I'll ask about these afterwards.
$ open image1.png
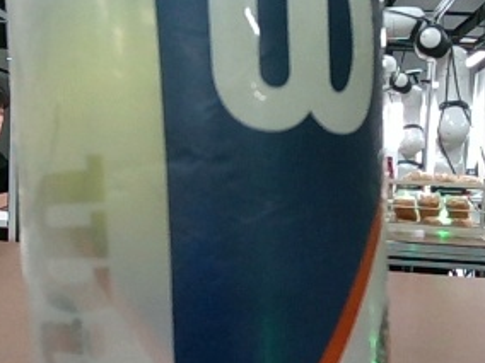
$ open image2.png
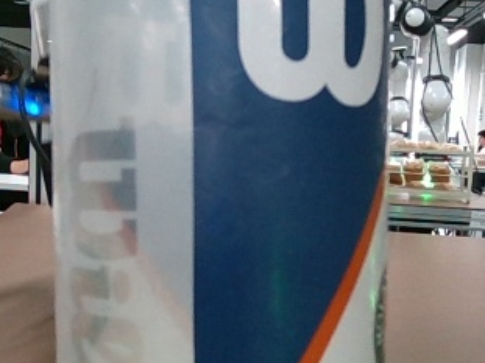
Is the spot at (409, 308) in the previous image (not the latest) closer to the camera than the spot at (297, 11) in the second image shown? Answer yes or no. no
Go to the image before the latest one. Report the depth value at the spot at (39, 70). 11.4 cm
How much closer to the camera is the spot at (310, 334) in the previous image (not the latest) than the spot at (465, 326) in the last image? 43.5 cm
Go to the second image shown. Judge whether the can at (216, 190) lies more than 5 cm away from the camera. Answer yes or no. yes
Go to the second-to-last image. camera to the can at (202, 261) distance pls 10.5 cm
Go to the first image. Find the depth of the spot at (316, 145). 11.1 cm
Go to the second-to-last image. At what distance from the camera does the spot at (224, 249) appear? 10.5 cm
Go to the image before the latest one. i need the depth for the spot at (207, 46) 10.6 cm
